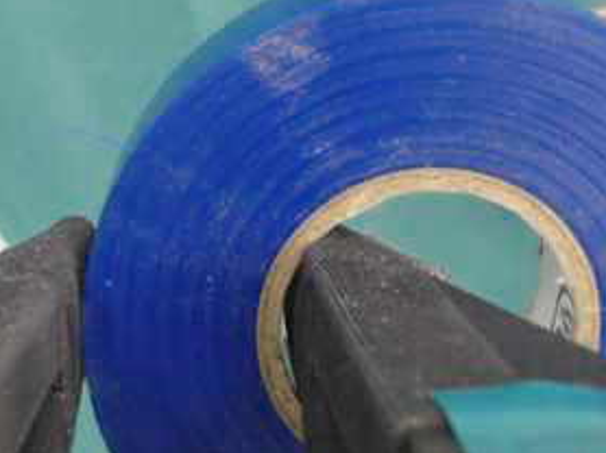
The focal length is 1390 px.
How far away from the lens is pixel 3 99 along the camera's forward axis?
0.39 meters

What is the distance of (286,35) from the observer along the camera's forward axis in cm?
12.0

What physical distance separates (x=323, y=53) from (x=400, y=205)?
11.12 inches

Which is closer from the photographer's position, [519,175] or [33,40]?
[519,175]

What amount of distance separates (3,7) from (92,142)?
0.151ft

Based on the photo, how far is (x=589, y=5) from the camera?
1.250 ft

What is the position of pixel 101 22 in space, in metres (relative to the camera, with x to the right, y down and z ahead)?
(-0.057, -0.058, 0.390)

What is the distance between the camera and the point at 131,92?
394mm

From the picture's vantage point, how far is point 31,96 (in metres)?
0.39

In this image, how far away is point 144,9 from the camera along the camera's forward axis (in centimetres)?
39.0

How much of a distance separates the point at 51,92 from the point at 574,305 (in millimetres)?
282

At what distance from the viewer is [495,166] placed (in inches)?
4.96

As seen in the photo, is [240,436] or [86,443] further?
[86,443]

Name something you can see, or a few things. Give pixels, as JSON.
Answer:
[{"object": "blue tape", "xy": [454, 245]}]

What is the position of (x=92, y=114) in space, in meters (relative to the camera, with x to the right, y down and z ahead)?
(-0.060, -0.032, 0.394)

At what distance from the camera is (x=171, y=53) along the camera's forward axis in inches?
15.47

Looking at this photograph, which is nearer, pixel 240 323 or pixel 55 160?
pixel 240 323

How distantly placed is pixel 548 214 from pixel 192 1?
0.904 feet
